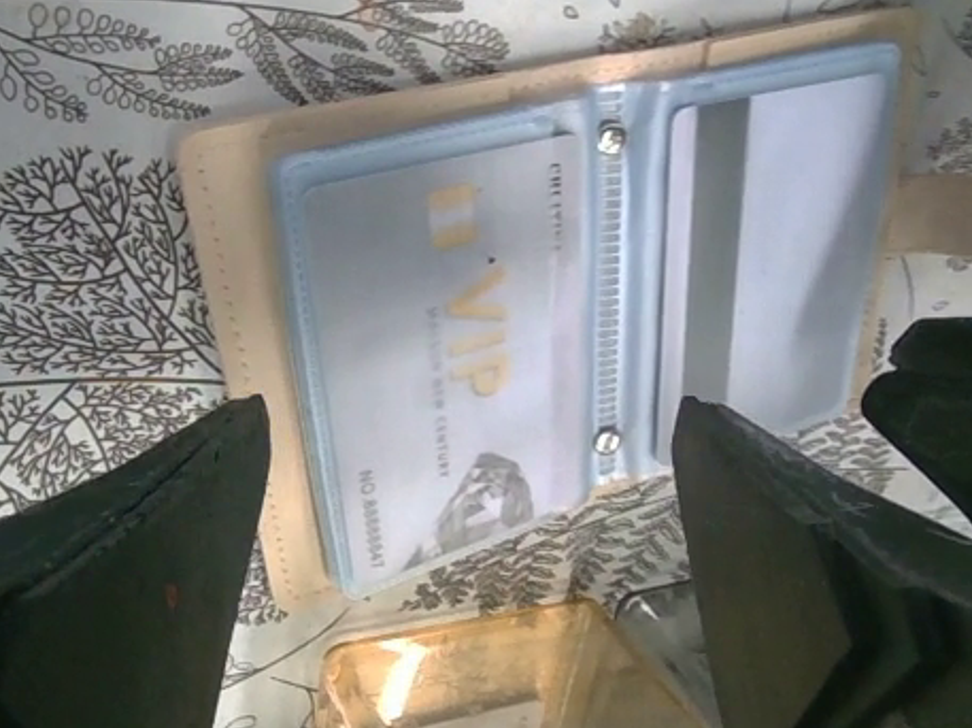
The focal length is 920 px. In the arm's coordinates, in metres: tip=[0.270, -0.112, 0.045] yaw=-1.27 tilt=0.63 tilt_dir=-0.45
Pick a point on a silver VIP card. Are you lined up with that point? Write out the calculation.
Silver VIP card: pixel (437, 282)
Where the gripper would land if lowered straight down: (416, 356)
Gap right in the picture ≈ 0.004 m
Gap up in the picture ≈ 0.014 m
Picture right, in the arm's axes = (cos(yaw), sin(yaw)) = (cos(-1.27), sin(-1.27)) = (0.296, -0.955)
Picture up, in the arm's axes = (-sin(yaw), cos(yaw)) = (0.955, 0.296)
Move = gap right × picture right + gap up × picture up = 0.004 × (0.296, -0.955) + 0.014 × (0.955, 0.296) = (0.015, 0.000) m
Target = tip + move = (0.270, -0.112) + (0.015, 0.000) = (0.285, -0.112) m
Distance to move = √(0.015² + 0.000²) = 0.015 m
Lined up (within 0.02 m)? 0.015 < 0.02, so yes
